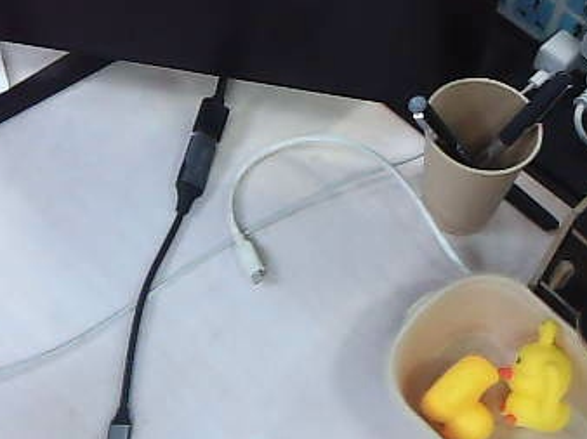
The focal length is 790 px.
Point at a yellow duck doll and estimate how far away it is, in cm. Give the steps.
Location: (537, 379)
Edge pixels: (535, 342), (535, 429)
Span in pixels = 429 - 342 = 87 px
Physical span ~ 5.1 cm
Depth = focal length * physical span / span in pixels = 790 * 5.1 / 87 = 46.3 cm
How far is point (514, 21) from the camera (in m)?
0.669
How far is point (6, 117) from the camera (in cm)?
56.2
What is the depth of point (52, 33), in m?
0.530
